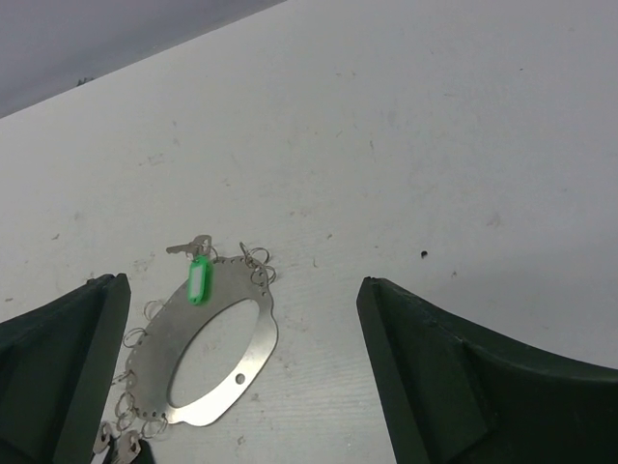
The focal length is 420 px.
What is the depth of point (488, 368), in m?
0.072
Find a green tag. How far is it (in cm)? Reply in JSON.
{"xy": [201, 265], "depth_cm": 41.3}
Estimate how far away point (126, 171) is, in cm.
53.1
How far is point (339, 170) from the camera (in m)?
0.406
